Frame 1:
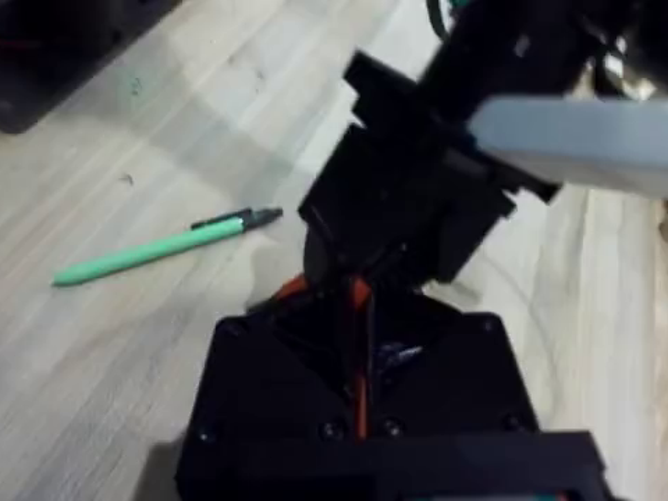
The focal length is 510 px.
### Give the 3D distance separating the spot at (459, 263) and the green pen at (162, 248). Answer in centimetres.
18.2 centimeters

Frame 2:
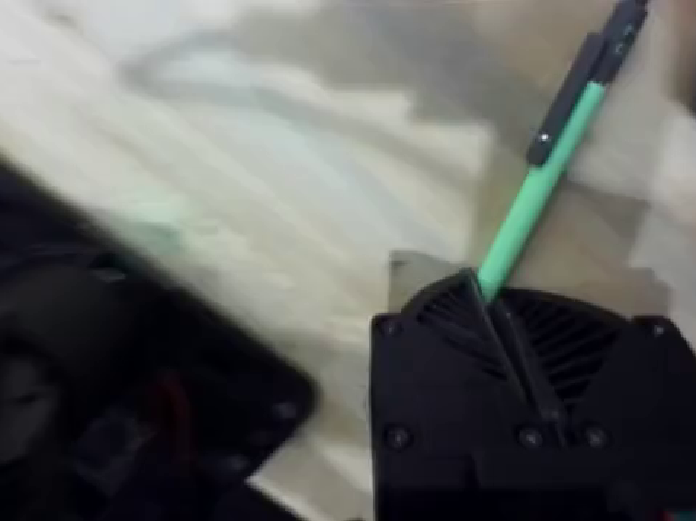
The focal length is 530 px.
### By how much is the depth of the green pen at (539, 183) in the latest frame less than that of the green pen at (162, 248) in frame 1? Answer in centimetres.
12.7 centimeters

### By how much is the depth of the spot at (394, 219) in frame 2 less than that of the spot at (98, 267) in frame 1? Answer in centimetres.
9.7 centimeters

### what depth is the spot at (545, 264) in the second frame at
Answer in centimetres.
20.4 centimeters

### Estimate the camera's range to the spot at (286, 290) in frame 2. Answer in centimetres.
22.2 centimeters

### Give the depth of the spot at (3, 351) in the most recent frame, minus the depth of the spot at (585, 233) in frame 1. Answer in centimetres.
-36.2 centimeters

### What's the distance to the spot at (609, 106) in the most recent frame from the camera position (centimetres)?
18.3 centimeters

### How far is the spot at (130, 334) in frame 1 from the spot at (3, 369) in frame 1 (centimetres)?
6.1 centimeters

